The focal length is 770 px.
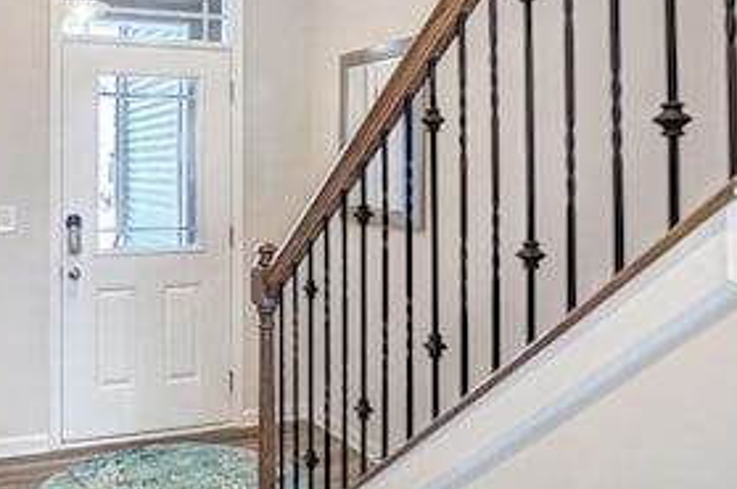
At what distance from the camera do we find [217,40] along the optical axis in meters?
3.83

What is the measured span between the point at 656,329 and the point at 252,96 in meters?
3.11

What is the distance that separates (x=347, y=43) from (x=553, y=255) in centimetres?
161

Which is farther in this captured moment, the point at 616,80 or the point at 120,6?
the point at 120,6

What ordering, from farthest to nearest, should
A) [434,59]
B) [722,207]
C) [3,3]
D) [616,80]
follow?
[3,3]
[434,59]
[616,80]
[722,207]

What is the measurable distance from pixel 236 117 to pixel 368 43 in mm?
786

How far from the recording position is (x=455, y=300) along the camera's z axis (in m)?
3.05

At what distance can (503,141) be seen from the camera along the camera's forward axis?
2815 millimetres

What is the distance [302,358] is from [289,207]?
808mm

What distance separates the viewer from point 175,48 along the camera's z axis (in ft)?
12.1

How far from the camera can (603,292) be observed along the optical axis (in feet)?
3.94

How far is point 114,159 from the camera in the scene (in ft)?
11.9

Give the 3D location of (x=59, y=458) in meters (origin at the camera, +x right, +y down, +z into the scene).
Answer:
(-1.45, 1.00, 3.50)

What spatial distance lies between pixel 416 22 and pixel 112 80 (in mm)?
1474

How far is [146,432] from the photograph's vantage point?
3.81 m

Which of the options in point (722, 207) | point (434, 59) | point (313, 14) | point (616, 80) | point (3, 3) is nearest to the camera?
point (722, 207)

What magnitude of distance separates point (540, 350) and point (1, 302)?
2888mm

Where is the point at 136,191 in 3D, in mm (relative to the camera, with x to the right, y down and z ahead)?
(-1169, -264, 3697)

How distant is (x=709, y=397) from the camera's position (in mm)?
1069

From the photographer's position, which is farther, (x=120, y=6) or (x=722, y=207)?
(x=120, y=6)

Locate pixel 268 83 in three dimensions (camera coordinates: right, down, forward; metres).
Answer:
(-0.54, -0.85, 3.97)

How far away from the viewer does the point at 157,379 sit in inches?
151

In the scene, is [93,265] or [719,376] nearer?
[719,376]
